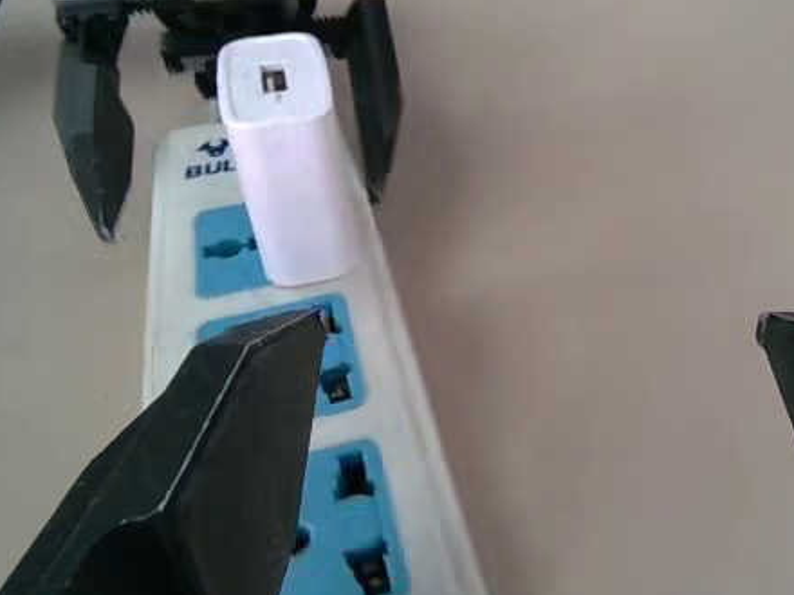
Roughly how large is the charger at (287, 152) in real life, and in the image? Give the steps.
Real span ≈ 5.8 cm
Endpoints: (261, 36), (317, 280)
Span in pixels = √((317 − 261)² + (280 − 36)²) = 250 px
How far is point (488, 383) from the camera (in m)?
0.189
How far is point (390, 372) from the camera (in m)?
0.154
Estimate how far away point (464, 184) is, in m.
0.247
